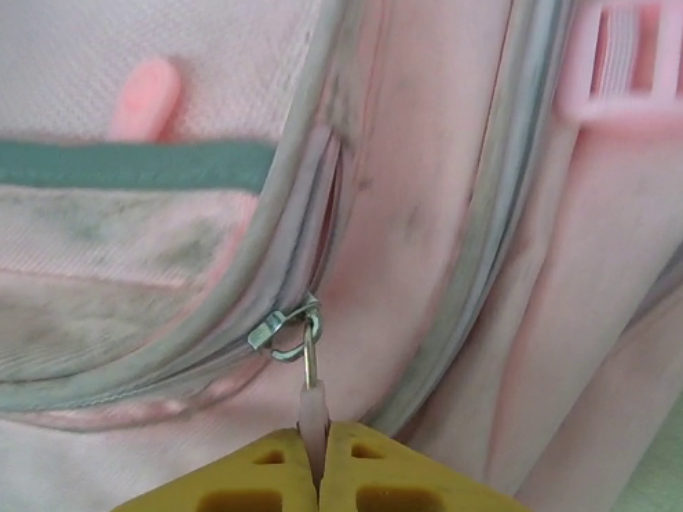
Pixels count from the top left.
Report the depth value at the slider at x=287, y=332.
99 millimetres
Let me know whether the spot at x=456, y=58 is farther from the camera than 150 millimetres.
nope
depth check: the spot at x=636, y=112 vs the spot at x=234, y=483, which is farther
the spot at x=636, y=112
